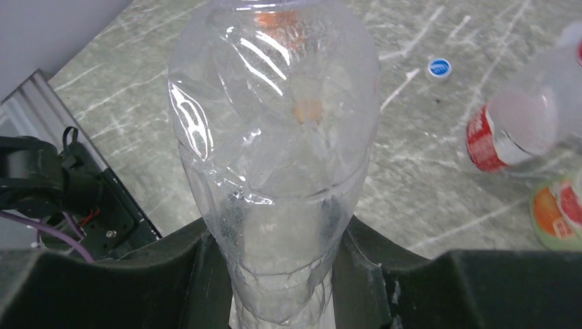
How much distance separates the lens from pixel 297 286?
72mm

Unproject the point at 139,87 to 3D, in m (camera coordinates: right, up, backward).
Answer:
(-0.273, 0.132, -0.515)

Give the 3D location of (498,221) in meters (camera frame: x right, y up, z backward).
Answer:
(0.243, -0.070, -0.355)

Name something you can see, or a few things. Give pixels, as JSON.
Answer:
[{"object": "clear bottle", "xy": [274, 151]}]

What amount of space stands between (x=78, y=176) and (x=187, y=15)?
0.330 metres

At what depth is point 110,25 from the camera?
22.45 inches

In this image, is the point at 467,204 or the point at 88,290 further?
the point at 467,204

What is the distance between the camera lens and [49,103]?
54.3cm

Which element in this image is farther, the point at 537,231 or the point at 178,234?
the point at 537,231

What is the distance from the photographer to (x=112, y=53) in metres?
0.549

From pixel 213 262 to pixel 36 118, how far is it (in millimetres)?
642

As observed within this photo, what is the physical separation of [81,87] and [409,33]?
576mm

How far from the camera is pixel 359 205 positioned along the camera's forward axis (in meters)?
0.391

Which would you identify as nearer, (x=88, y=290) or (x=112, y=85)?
(x=88, y=290)

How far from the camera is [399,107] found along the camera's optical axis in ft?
1.364

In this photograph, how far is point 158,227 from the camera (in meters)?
0.439

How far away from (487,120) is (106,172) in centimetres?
53.6

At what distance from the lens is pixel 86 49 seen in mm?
566
